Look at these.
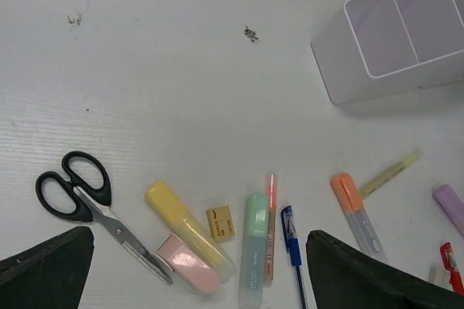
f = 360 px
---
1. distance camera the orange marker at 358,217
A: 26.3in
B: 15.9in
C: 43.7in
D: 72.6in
B
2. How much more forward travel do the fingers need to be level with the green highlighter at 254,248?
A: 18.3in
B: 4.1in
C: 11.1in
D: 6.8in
B
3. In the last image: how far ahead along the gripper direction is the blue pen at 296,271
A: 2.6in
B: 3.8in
B
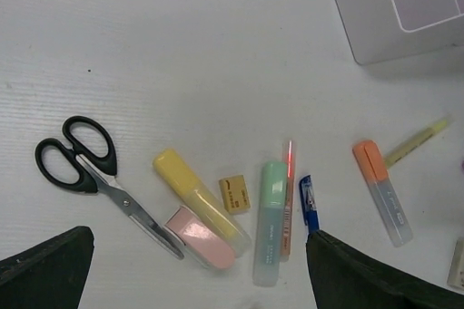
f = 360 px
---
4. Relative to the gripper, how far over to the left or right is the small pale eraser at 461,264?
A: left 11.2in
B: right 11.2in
B
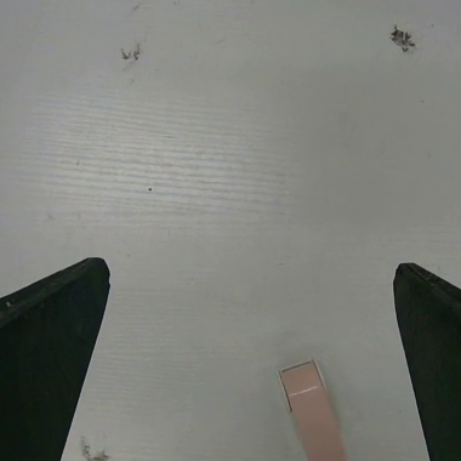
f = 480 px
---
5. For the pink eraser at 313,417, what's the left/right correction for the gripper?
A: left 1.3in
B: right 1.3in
B
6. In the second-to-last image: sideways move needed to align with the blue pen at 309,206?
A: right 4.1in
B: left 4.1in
A
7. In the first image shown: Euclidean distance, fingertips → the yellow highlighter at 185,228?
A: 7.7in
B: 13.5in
A
